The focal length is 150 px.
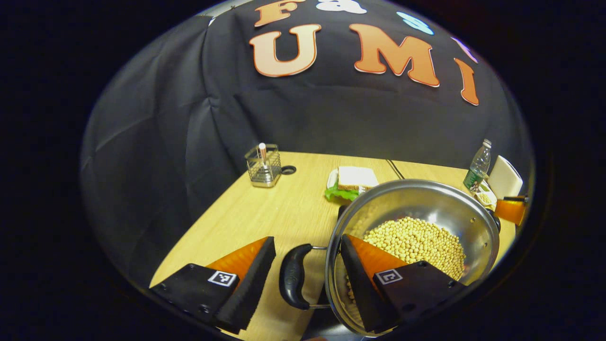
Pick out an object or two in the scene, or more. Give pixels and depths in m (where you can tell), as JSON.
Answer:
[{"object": "plate", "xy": [333, 178], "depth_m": 0.401}, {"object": "steel pot", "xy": [425, 201], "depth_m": 0.185}, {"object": "wire holder", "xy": [263, 165]}]

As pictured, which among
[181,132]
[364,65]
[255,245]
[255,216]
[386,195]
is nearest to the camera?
[255,245]

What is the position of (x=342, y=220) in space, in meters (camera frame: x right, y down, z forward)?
(0.041, 0.059, 0.148)

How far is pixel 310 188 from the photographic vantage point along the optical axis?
14.94 inches

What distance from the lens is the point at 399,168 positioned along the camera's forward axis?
457 mm

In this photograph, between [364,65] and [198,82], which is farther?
[198,82]

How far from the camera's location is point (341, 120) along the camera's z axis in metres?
0.510

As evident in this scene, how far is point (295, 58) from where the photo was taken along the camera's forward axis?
392mm

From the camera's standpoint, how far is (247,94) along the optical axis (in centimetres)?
52.1

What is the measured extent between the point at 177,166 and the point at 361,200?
601mm

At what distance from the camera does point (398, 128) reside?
45.2 centimetres

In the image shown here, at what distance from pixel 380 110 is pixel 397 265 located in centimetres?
53.0

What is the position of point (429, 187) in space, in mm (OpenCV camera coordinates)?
(206, 30, 177)

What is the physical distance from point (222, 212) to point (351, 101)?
0.546 metres

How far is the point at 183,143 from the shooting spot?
1.398 ft

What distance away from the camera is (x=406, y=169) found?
17.66 inches

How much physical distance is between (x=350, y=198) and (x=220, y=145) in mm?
555

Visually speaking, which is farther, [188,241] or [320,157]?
[320,157]
